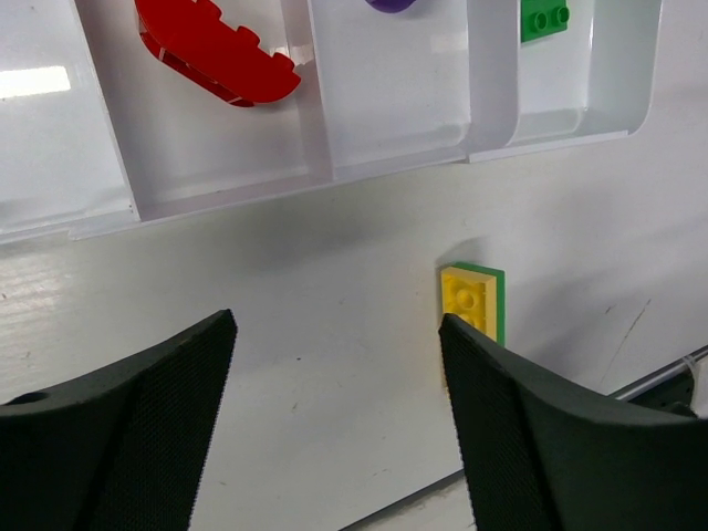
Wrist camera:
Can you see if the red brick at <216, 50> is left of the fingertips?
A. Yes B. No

A

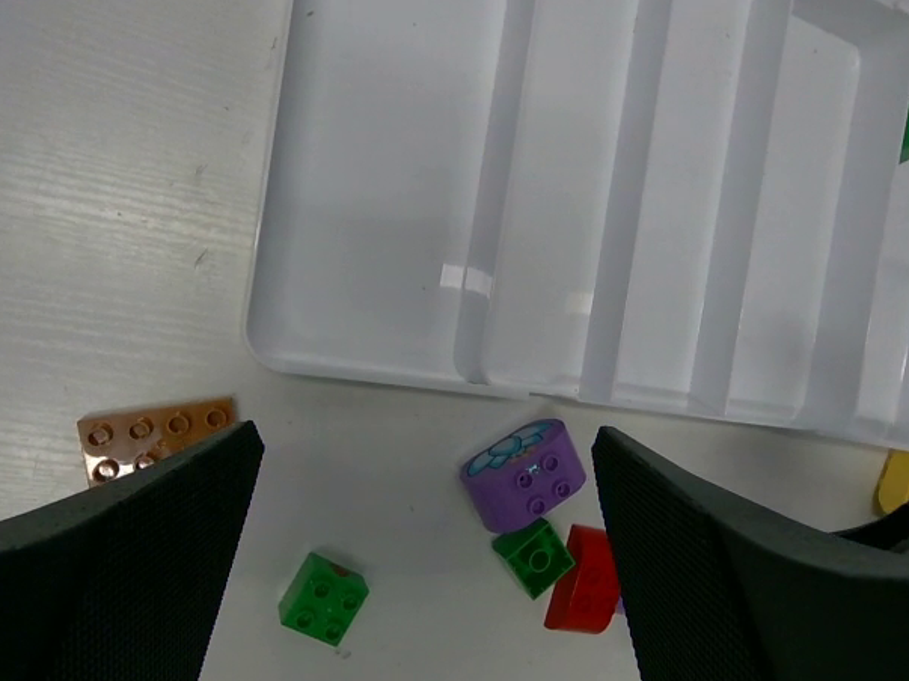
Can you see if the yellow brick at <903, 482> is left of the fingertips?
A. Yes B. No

B

